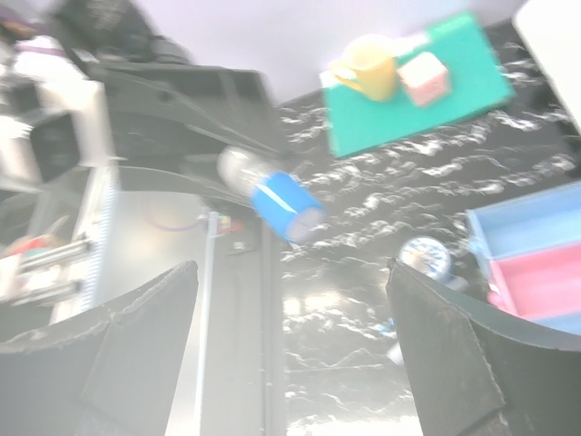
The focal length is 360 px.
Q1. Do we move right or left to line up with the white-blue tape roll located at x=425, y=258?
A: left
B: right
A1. B

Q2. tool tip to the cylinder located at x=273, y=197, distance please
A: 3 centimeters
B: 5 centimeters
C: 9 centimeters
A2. B

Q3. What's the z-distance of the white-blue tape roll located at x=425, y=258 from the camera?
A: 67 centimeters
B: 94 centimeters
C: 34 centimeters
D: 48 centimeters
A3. D

